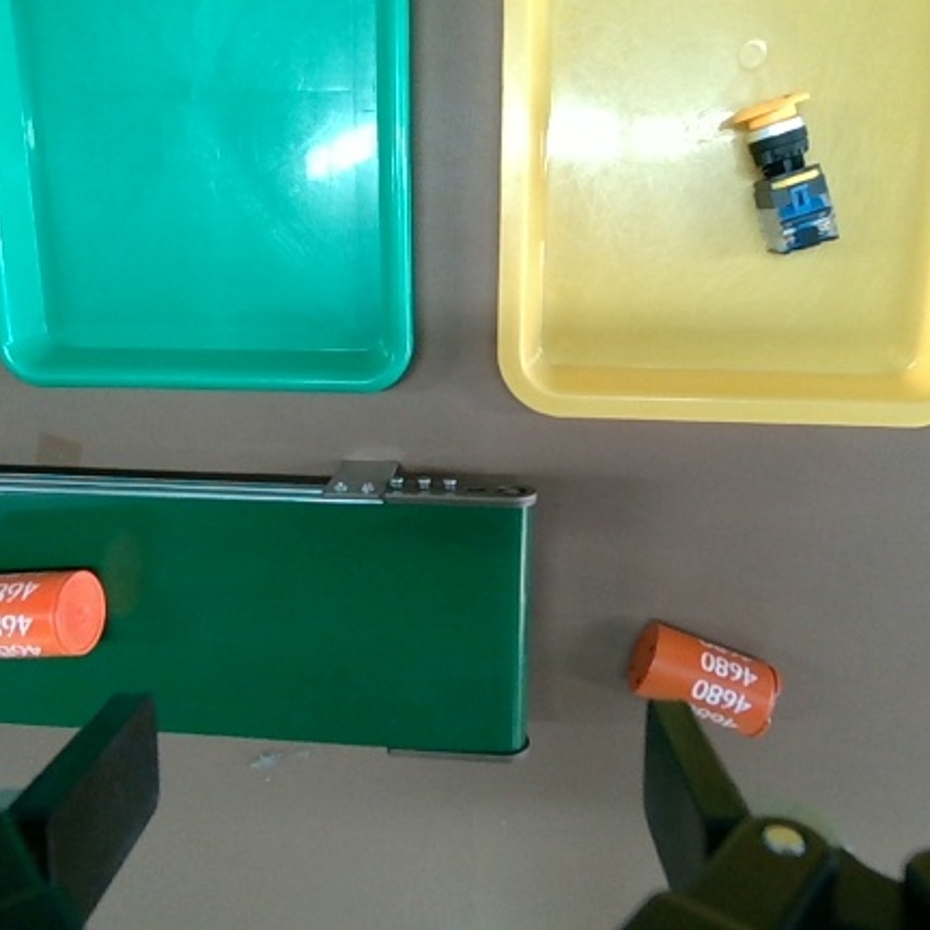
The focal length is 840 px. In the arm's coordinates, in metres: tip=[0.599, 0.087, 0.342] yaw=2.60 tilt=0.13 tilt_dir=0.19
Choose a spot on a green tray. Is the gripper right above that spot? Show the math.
Green tray: at (181, 360)
Spot straight below the gripper: (494, 402)
Error right in the image: about -0.187 m
Error up in the image: about 0.026 m
Image right, in the arm's axes = (cos(yaw), sin(yaw)) = (cos(2.60), sin(2.60)) = (-0.857, 0.516)
Image up, in the arm's axes = (-sin(yaw), cos(yaw)) = (-0.516, -0.857)
Move = error right * image right + error up * image up = -0.187 * (-0.857, 0.516) + 0.026 * (-0.516, -0.857) = (0.147, -0.119) m
New position = tip + move = (0.599, 0.087) + (0.147, -0.119) = (0.746, -0.032) m
Distance to move = sqrt(0.147^2 + (-0.119)^2) = 0.189 m
Lined up (within 0.02 m)? 0.189 >= 0.02, so no
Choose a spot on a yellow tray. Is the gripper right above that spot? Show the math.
Yellow tray: at (739, 399)
Spot straight below the gripper: (494, 402)
Error right in the image: about 0.138 m
Error up in the image: about 0.006 m
Image right, in the arm's axes = (cos(yaw), sin(yaw)) = (cos(2.60), sin(2.60)) = (-0.857, 0.516)
Image up, in the arm's axes = (-sin(yaw), cos(yaw)) = (-0.516, -0.857)
Move = error right * image right + error up * image up = 0.138 * (-0.857, 0.516) + 0.006 * (-0.516, -0.857) = (-0.121, 0.066) m
New position = tip + move = (0.599, 0.087) + (-0.121, 0.066) = (0.478, 0.153) m
Distance to move = sqrt((-0.121)^2 + 0.066^2) = 0.138 m
Lined up (within 0.02 m)? 0.138 >= 0.02, so no
